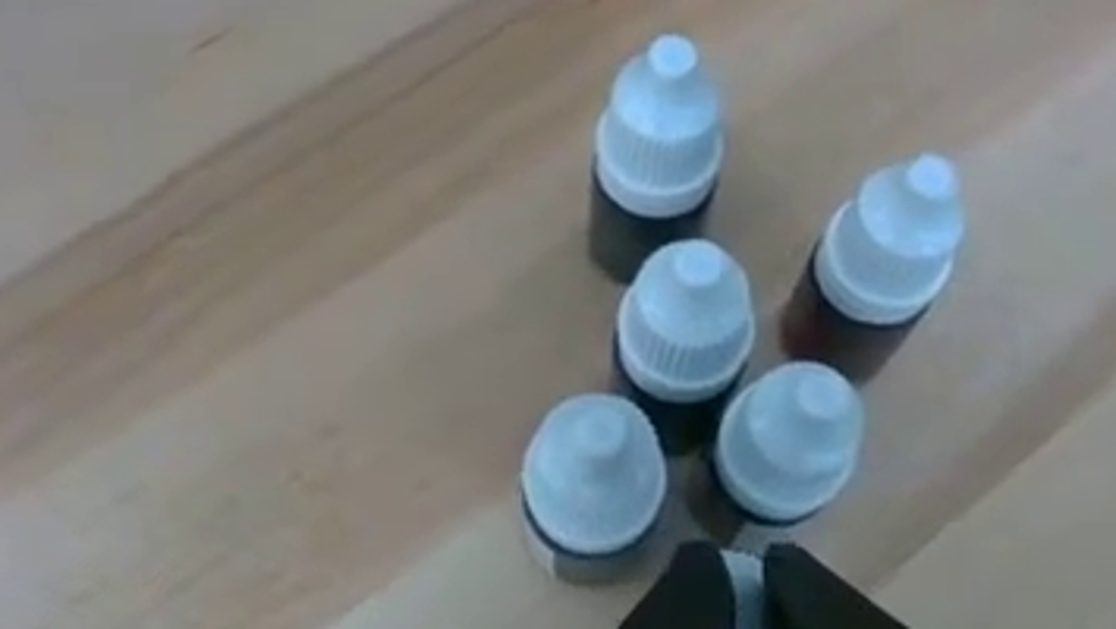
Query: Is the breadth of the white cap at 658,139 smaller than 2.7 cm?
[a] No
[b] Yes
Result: [b]
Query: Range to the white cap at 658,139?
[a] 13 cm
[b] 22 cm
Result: [a]
